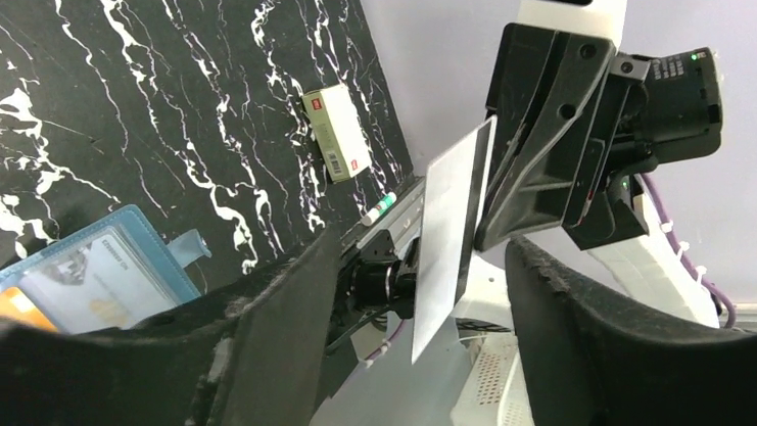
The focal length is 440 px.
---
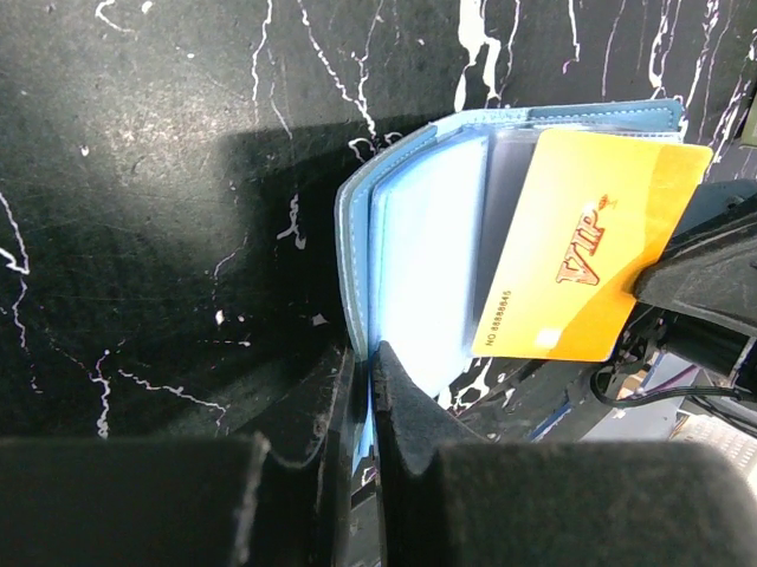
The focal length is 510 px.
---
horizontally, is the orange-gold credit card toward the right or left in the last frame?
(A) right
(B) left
(A) right
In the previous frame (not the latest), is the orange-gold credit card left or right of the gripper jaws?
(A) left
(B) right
(A) left
